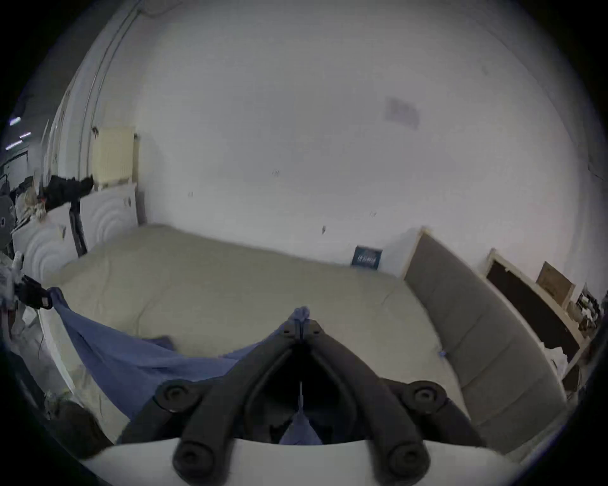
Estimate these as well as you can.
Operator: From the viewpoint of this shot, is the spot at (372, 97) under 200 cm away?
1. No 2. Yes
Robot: 2
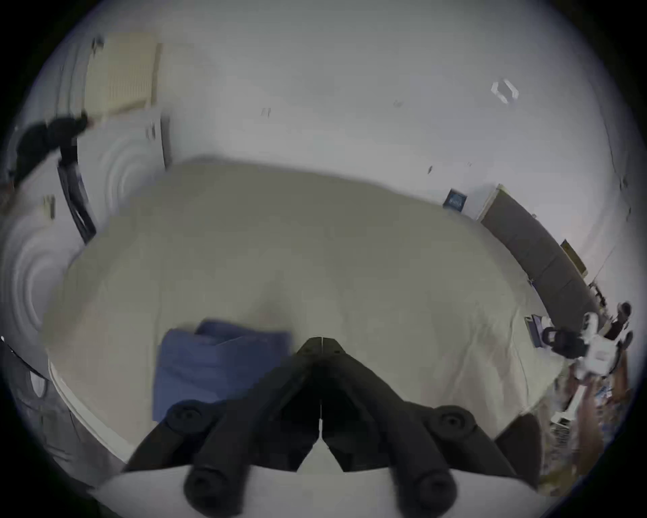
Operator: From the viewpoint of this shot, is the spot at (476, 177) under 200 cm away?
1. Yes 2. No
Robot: 1
